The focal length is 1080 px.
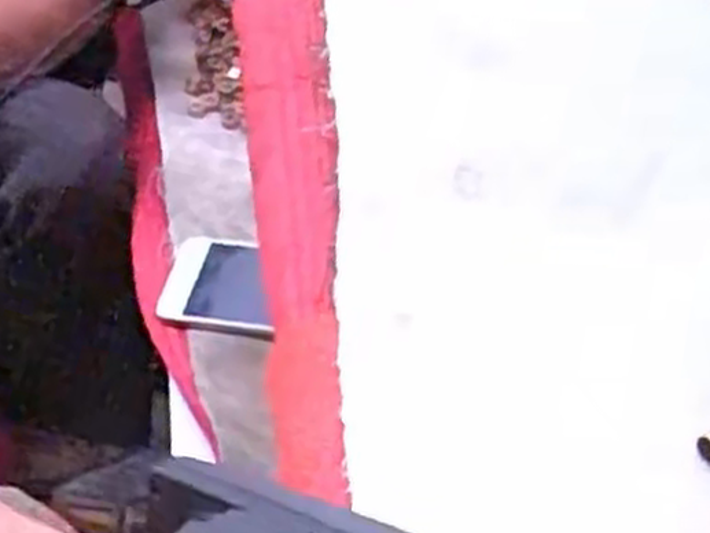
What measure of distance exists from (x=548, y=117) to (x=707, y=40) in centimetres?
8.9

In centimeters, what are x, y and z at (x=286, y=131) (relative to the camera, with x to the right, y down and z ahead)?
(-2.7, -5.3, 43.0)

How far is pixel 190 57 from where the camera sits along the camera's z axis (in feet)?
2.643

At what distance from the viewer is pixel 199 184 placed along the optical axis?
0.703 meters

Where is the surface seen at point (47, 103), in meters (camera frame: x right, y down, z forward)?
(-0.204, -0.107, 0.718)

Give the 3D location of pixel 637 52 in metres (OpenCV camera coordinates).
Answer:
(0.109, -0.082, 0.429)

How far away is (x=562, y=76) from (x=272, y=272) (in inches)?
5.24

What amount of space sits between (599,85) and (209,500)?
0.238 m

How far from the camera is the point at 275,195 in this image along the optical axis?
0.409 meters

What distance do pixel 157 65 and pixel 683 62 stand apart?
1.538 ft

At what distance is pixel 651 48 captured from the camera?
1.417 feet

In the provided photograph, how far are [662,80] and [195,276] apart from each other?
0.340m

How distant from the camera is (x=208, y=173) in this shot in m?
0.712

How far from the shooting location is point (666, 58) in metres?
0.429

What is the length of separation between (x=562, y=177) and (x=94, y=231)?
16.54 inches

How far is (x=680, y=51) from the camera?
435 mm

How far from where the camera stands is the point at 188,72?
790 mm

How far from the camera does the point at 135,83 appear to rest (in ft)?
2.401
